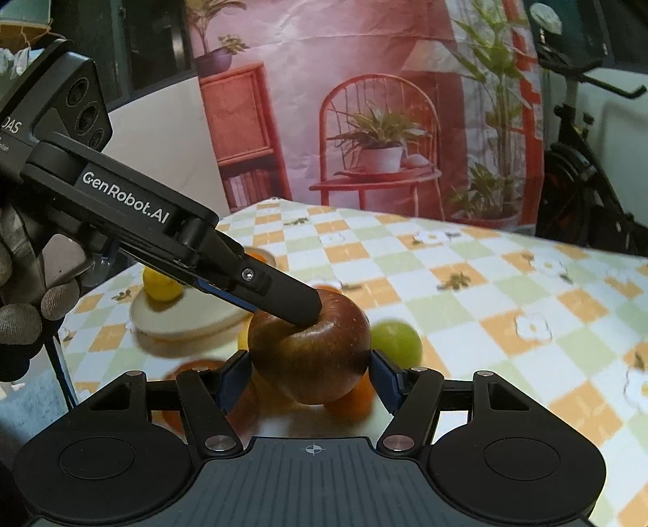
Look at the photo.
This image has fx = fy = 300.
Input: nearer the camera? the spot at pixel (369, 219) or the table at (466, 292)
Output: table at (466, 292)
Input: nearer the camera? the spot at pixel (551, 207) or the red apple at (310, 357)
Output: red apple at (310, 357)
Input: nearer the camera? the spot at pixel (366, 242) or the spot at pixel (266, 420)
Output: spot at pixel (266, 420)
Input: nearer the camera? the spot at pixel (278, 365) or the spot at pixel (455, 352)
Output: spot at pixel (278, 365)
Input: what depth is the spot at pixel (114, 320) at
(in meters) A rough figure will do.
Output: 0.36
